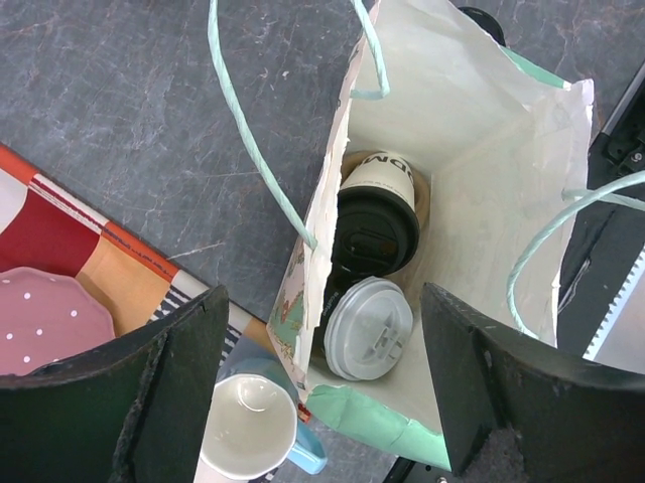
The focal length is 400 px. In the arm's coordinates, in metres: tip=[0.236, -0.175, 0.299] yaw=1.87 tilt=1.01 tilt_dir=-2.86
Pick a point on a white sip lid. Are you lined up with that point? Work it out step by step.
White sip lid: at (368, 331)
Going straight down, the gripper lands at: (322, 292)
Error right in the image ≈ 0.039 m
Error up in the image ≈ -0.030 m
Image right, in the arm's axes = (cos(yaw), sin(yaw)) = (cos(1.87), sin(1.87)) = (-0.295, 0.956)
Image up, in the arm's axes = (-sin(yaw), cos(yaw)) = (-0.956, -0.295)
Move = error right * image right + error up * image up = 0.039 * (-0.295, 0.956) + (-0.030) * (-0.956, -0.295) = (0.017, 0.046) m
Goal = tip + move = (0.236, -0.175) + (0.017, 0.046) = (0.253, -0.129) m
Length of the move = sqrt(0.017^2 + 0.046^2) = 0.049 m
Lined up (within 0.02 m)? 0.049 >= 0.02, so no
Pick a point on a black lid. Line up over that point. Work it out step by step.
Black lid: at (377, 228)
Going straight down, the gripper lands at: (322, 292)
Error right in the image ≈ 0.047 m
Error up in the image ≈ 0.053 m
Image right, in the arm's axes = (cos(yaw), sin(yaw)) = (cos(1.87), sin(1.87)) = (-0.295, 0.956)
Image up, in the arm's axes = (-sin(yaw), cos(yaw)) = (-0.956, -0.295)
Move = error right * image right + error up * image up = 0.047 * (-0.295, 0.956) + 0.053 * (-0.956, -0.295) = (-0.065, 0.029) m
Goal = tip + move = (0.236, -0.175) + (-0.065, 0.029) = (0.171, -0.146) m
Length of the move = sqrt((-0.065)^2 + 0.029^2) = 0.071 m
Lined up already (within 0.02 m)? 0.071 >= 0.02, so no
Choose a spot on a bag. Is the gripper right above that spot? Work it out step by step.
Bag: at (491, 128)
Going straight down, the gripper lands at: (322, 292)
Error right in the image ≈ 0.119 m
Error up in the image ≈ 0.114 m
Image right, in the arm's axes = (cos(yaw), sin(yaw)) = (cos(1.87), sin(1.87)) = (-0.295, 0.956)
Image up, in the arm's axes = (-sin(yaw), cos(yaw)) = (-0.956, -0.295)
Move = error right * image right + error up * image up = 0.119 * (-0.295, 0.956) + 0.114 * (-0.956, -0.295) = (-0.144, 0.080) m
Goal = tip + move = (0.236, -0.175) + (-0.144, 0.080) = (0.092, -0.095) m
Length of the move = sqrt((-0.144)^2 + 0.080^2) = 0.165 m
Lined up (within 0.02 m)? 0.165 >= 0.02, so no
